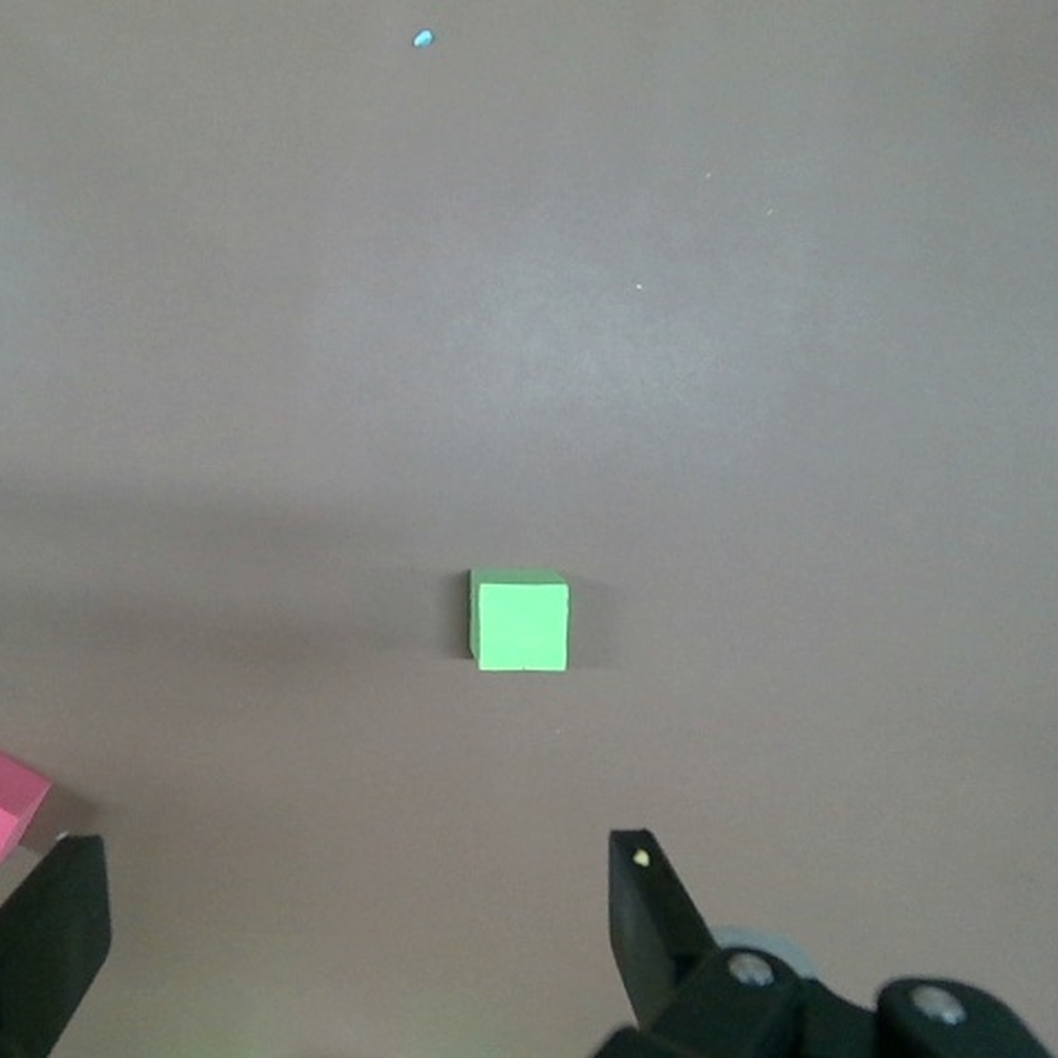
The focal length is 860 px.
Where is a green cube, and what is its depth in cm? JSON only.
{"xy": [516, 605], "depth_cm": 56.7}
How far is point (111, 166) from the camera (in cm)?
58.4
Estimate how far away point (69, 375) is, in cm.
60.5
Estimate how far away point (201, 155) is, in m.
0.582
